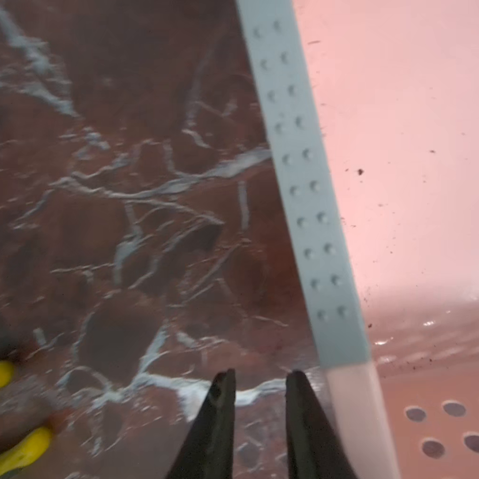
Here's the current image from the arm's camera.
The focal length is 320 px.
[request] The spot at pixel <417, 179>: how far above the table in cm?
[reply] 0.0
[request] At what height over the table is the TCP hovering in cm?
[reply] 5.9
